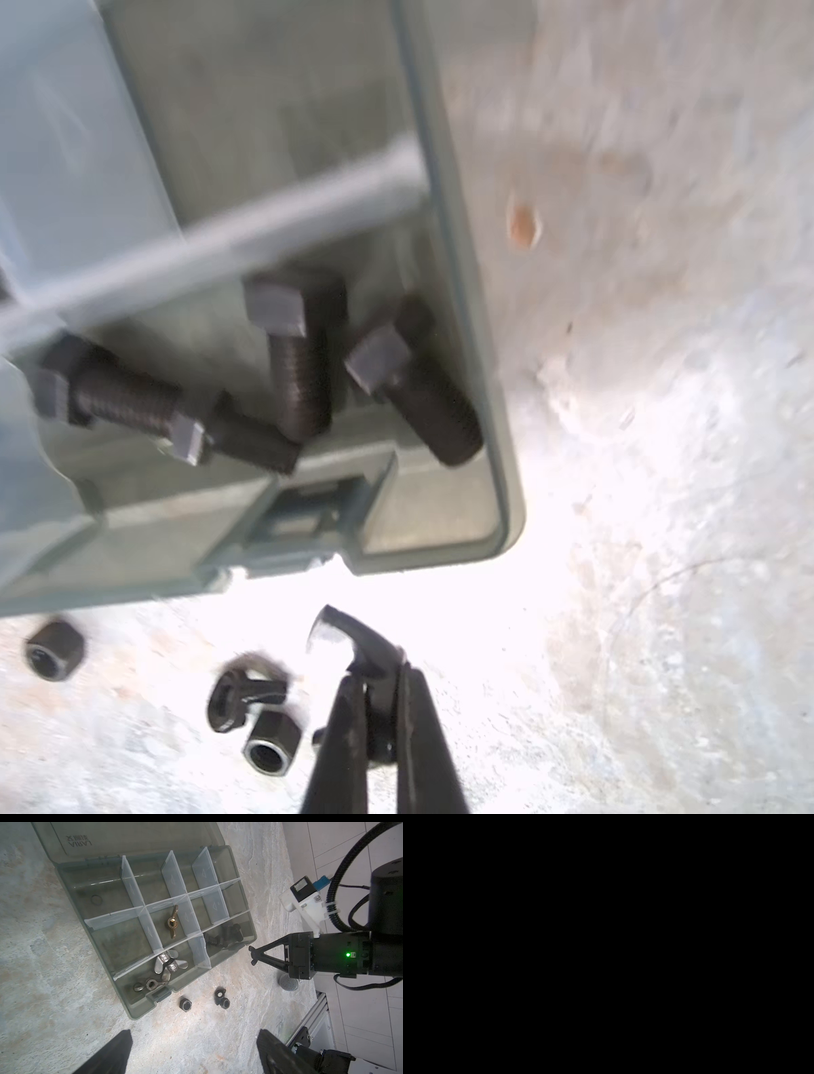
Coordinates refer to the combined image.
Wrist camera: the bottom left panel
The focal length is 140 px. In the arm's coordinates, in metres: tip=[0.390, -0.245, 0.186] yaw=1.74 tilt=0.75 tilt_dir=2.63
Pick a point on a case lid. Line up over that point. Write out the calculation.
Case lid: pixel (134, 837)
Going straight down, the gripper lands at: (143, 997)
Offset right in the image: about -0.023 m
Offset up in the image: about 0.260 m
Image right, in the arm's axes = (cos(yaw), sin(yaw)) = (cos(1.74), sin(1.74)) = (-0.168, 0.986)
Image up, in the arm's axes = (-sin(yaw), cos(yaw)) = (-0.986, -0.168)
Move = offset right * image right + offset up * image up = -0.023 * (-0.168, 0.986) + 0.260 * (-0.986, -0.168) = (-0.252, -0.066) m
Goal = tip + move = (0.390, -0.245) + (-0.252, -0.066) = (0.138, -0.311) m
Length of the move = sqrt((-0.252)^2 + (-0.066)^2) = 0.260 m
Already lined up (within 0.02 m)? 0.260 >= 0.02, so no
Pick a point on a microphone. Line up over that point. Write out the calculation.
Microphone: pixel (289, 981)
Going straight down, the gripper lands at: (143, 997)
Offset right in the image: about 0.414 m
Offset up in the image: about 0.006 m
Image right, in the arm's axes = (cos(yaw), sin(yaw)) = (cos(1.74), sin(1.74)) = (-0.168, 0.986)
Image up, in the arm's axes = (-sin(yaw), cos(yaw)) = (-0.986, -0.168)
Move = offset right * image right + offset up * image up = 0.414 * (-0.168, 0.986) + 0.006 * (-0.986, -0.168) = (-0.075, 0.407) m
Goal = tip + move = (0.390, -0.245) + (-0.075, 0.407) = (0.315, 0.162) m
Length of the move = sqrt((-0.075)^2 + 0.407^2) = 0.414 m
Already lined up (within 0.02 m)? 0.414 >= 0.02, so no
